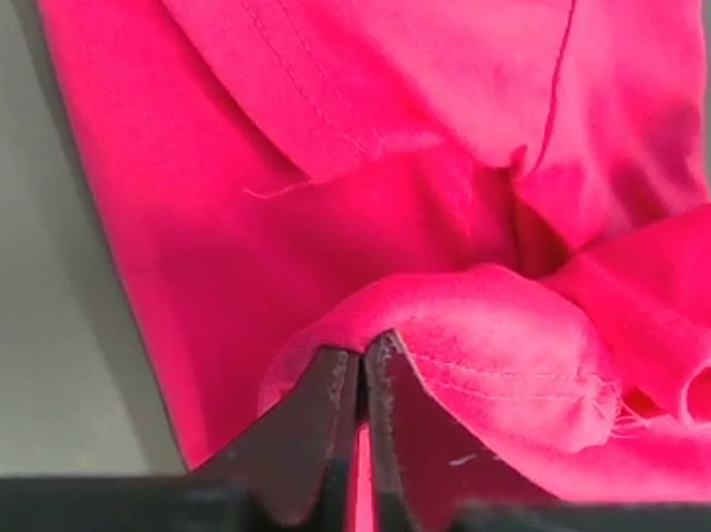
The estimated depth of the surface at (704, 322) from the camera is 19.5 cm.
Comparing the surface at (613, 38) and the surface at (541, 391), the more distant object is the surface at (613, 38).
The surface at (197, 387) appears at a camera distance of 18.2 cm.
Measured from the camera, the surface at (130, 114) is 16.6 cm away.
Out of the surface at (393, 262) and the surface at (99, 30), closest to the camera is the surface at (99, 30).
